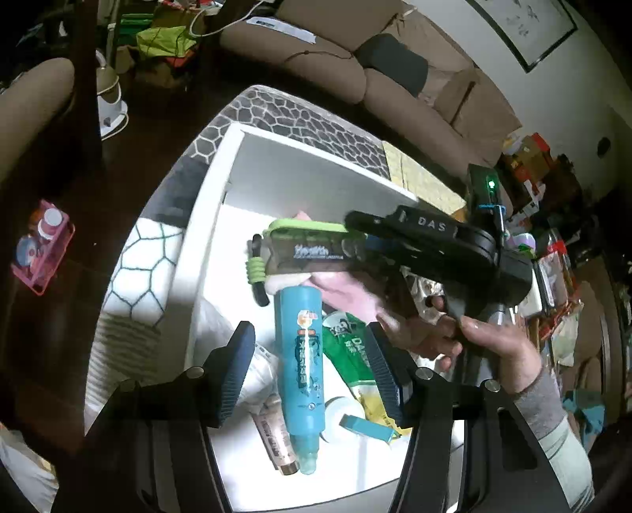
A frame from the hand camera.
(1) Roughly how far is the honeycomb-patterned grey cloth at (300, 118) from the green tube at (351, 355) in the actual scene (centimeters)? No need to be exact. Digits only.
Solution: 39
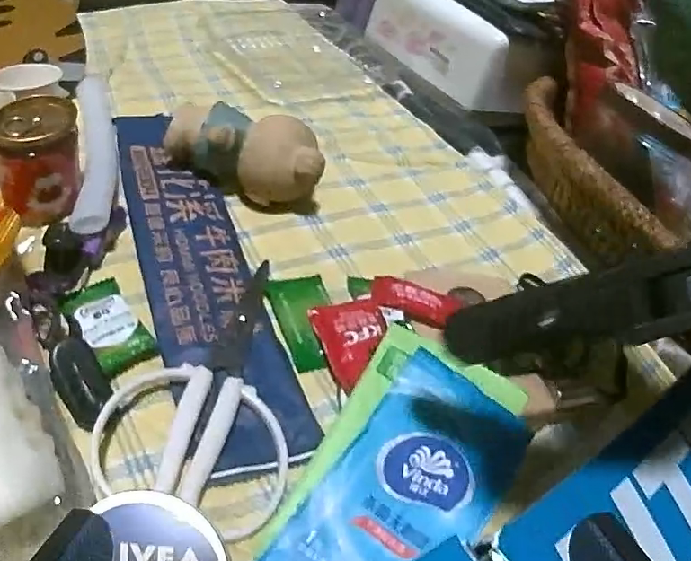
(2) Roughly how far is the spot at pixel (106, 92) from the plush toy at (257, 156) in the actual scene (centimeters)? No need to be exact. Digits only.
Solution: 17
